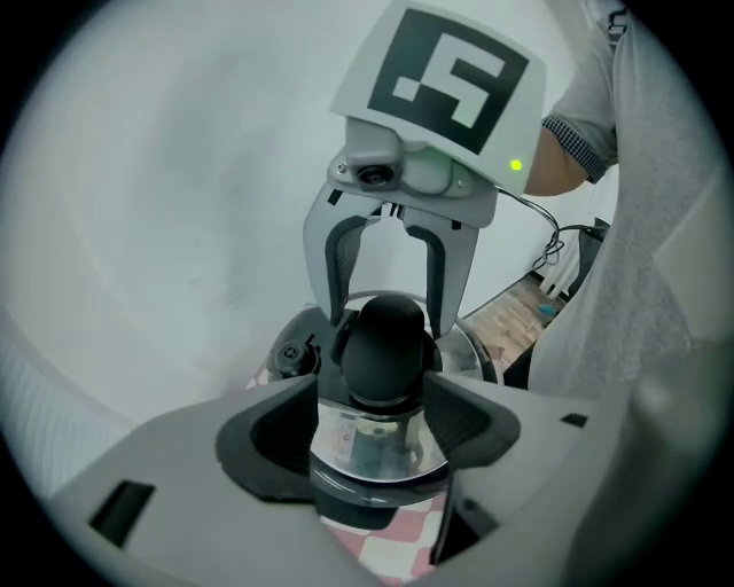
> The black knob near (388, 345) or the spot at pixel (251, 211), which one's closer?
[1] the spot at pixel (251, 211) [2] the black knob near (388, 345)
2
> Which one is deeper in the image, the spot at pixel (226, 337) or the spot at pixel (345, 181)?
[1] the spot at pixel (226, 337) [2] the spot at pixel (345, 181)
1
> Depth estimate for the spot at pixel (451, 252), please.
[1] 74 mm [2] 117 mm
2
> In this picture, how far from the camera is the spot at pixel (244, 250)?
[1] 367 mm [2] 53 mm [3] 193 mm [4] 101 mm
1
> Estimate how far the spot at pixel (251, 211) lies from the spot at pixel (226, 337) in the physical scene.
[1] 276 mm [2] 656 mm [3] 1012 mm [4] 425 mm
4
